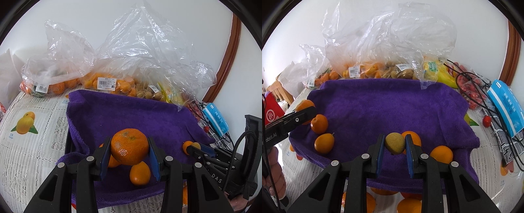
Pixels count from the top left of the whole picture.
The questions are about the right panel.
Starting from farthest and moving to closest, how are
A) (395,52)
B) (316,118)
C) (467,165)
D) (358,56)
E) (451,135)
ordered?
1. (358,56)
2. (395,52)
3. (316,118)
4. (451,135)
5. (467,165)

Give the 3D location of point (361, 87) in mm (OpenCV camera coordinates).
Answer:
(-85, -60, 244)

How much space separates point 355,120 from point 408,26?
0.764ft

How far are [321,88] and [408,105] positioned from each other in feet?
0.80

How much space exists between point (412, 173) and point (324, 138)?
0.482ft

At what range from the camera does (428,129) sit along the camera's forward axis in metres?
0.17

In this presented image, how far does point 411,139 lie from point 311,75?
383 millimetres

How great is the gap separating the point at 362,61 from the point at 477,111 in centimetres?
34.1

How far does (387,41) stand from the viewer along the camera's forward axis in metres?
0.19

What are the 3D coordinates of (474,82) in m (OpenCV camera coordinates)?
(0.228, -0.084, 0.212)

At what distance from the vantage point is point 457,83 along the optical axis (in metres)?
0.21

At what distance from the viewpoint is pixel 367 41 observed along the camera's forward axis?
0.647 feet

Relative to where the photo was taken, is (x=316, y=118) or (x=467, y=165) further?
(x=316, y=118)

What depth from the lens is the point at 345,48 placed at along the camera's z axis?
0.20m

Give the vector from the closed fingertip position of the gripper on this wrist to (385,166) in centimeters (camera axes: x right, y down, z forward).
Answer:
(-1.5, 4.4, 0.1)

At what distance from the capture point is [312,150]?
140 millimetres

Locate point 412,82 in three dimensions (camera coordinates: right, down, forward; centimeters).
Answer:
(4.0, -6.5, 21.8)

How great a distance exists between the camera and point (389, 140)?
0.10 metres

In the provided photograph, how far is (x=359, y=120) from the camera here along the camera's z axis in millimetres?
190

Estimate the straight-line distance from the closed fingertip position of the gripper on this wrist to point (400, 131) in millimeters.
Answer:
41

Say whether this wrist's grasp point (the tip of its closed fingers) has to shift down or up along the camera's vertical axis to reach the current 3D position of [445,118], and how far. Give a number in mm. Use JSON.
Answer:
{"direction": "up", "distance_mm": 24}

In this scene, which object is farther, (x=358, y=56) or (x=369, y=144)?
(x=358, y=56)

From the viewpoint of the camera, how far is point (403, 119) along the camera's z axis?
0.19 metres

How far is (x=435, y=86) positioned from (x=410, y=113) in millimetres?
85

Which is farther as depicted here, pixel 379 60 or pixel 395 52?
pixel 379 60

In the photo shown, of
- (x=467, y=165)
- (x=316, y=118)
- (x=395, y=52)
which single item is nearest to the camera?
(x=467, y=165)

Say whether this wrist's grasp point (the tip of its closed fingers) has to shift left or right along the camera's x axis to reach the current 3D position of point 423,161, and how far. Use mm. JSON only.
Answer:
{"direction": "right", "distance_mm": 21}
